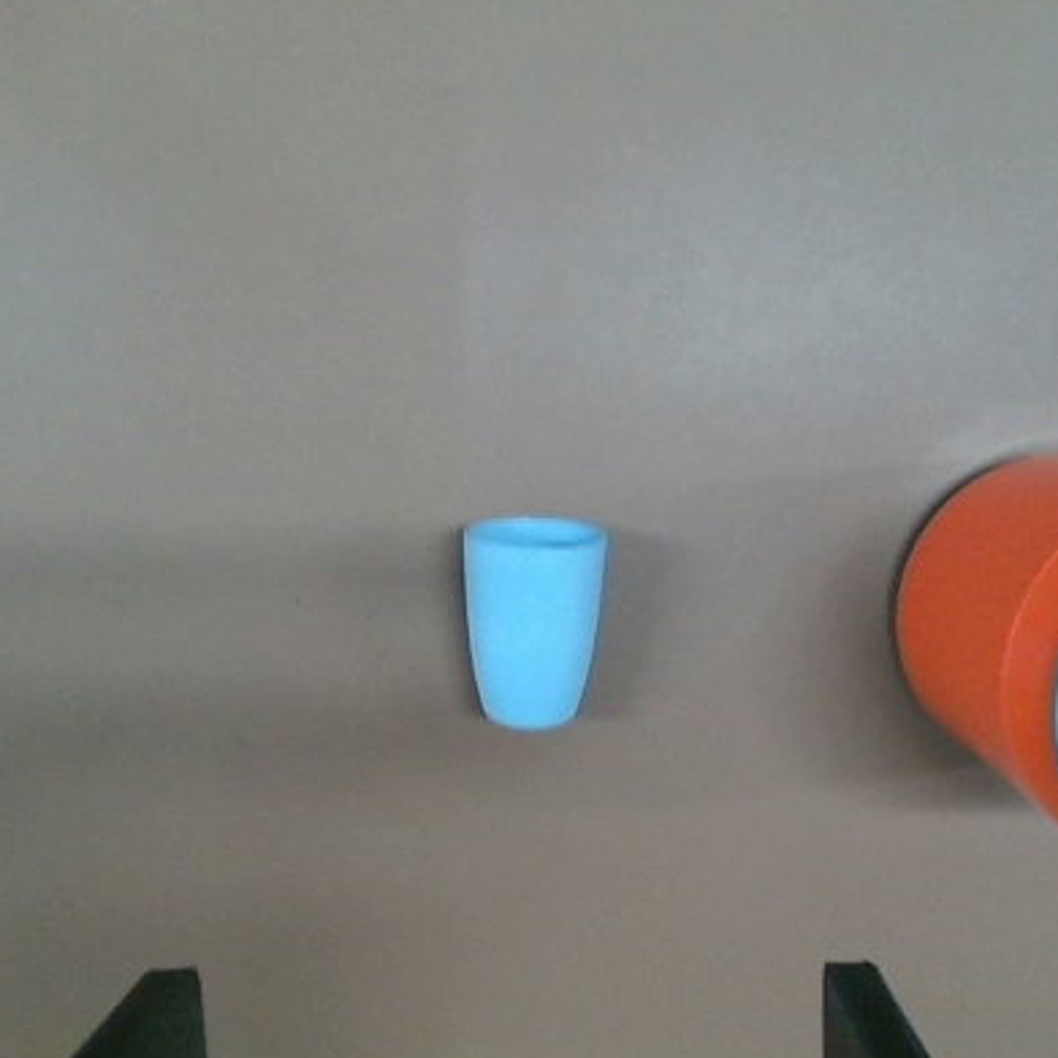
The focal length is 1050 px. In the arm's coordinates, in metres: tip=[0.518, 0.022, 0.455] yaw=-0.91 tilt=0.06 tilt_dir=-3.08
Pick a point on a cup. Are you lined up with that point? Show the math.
Cup: pixel (533, 568)
Where the gripper would land: (583, 585)
Error right in the image ≈ -0.026 m
Error up in the image ≈ 0.010 m
Image right, in the arm's axes = (cos(yaw), sin(yaw)) = (cos(-0.91), sin(-0.91)) = (0.614, -0.790)
Image up, in the arm's axes = (-sin(yaw), cos(yaw)) = (0.790, 0.614)
Move = error right × image right + error up × image up = -0.026 × (0.614, -0.790) + 0.010 × (0.790, 0.614) = (-0.008, 0.027) m
New position = tip + move = (0.518, 0.022) + (-0.008, 0.027) = (0.510, 0.049) m
Distance to move = √((-0.008)² + 0.027²) = 0.028 m
Lined up (within 0.02 m)? 0.028 ≥ 0.02, so no
